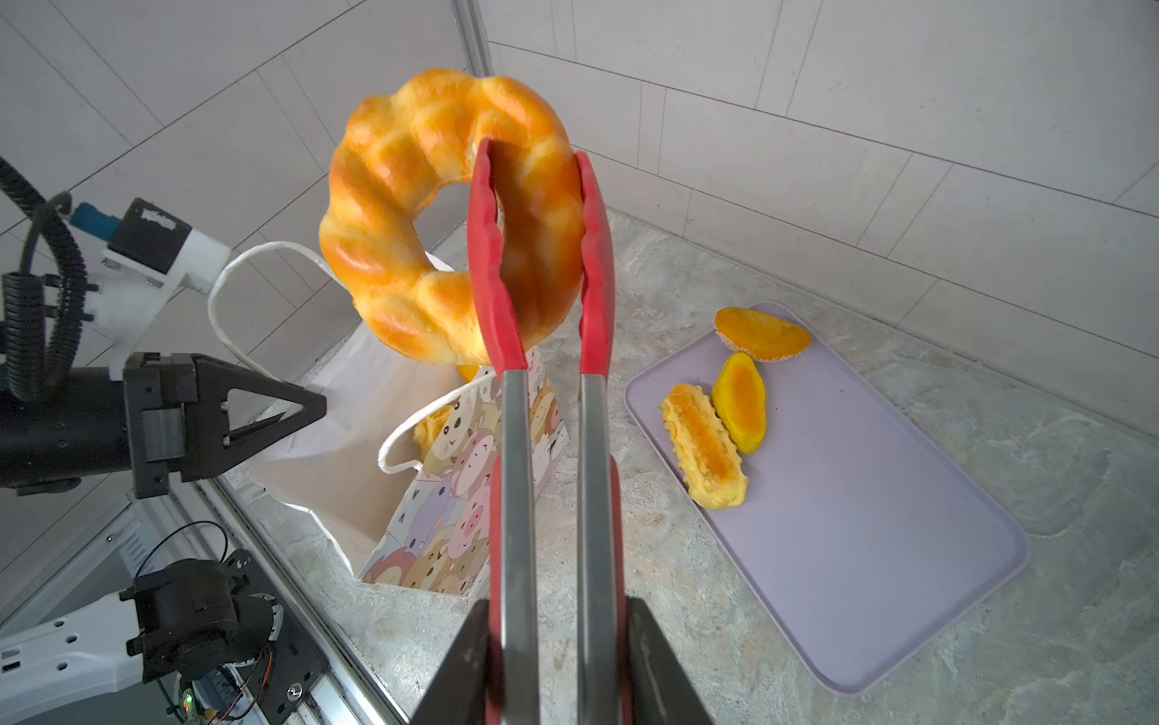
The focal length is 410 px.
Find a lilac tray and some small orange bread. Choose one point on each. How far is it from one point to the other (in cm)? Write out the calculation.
Lilac tray: at (867, 542), depth ≈ 43.9 cm
Small orange bread: at (714, 476), depth ≈ 45.1 cm
Difference across the image ≈ 17.3 cm
Depth difference = 45.1 − 43.9 = 1.2 cm
Total distance = √(difference across the image² + depth difference²) = √(17.3² + 1.2²) = 17.3 cm
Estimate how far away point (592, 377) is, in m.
0.09
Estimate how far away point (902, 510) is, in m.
0.45
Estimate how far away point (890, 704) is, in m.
0.38
